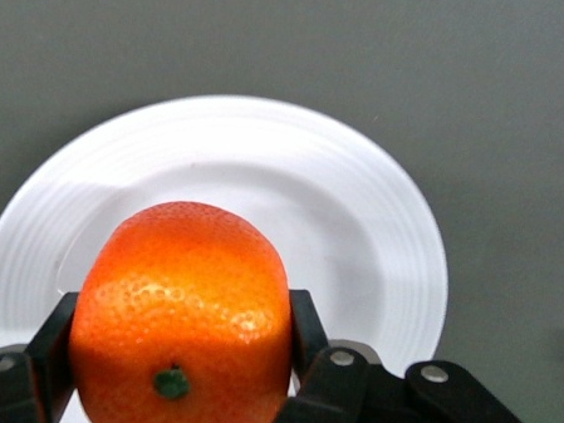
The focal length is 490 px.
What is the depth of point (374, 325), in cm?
24.6
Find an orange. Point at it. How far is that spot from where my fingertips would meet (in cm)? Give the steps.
Where the fingertips would meet: pixel (188, 333), depth ≈ 16.4 cm
Orange: pixel (180, 335), depth ≈ 12.1 cm
Forward = object depth - fingertip depth = 12.1 - 16.4 = -4.3 cm
Right of the fingertips ≈ 0.1 cm
Down from the fingertips ≈ -1.6 cm
Distance = sqrt(forward^2 + right^2 + down^2) = sqrt((-4.3)^2 + 0.1^2 + (-1.6)^2) = 4.6 cm
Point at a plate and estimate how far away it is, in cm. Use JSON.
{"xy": [344, 214], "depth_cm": 22.6}
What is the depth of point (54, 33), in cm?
21.7
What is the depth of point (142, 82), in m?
0.23
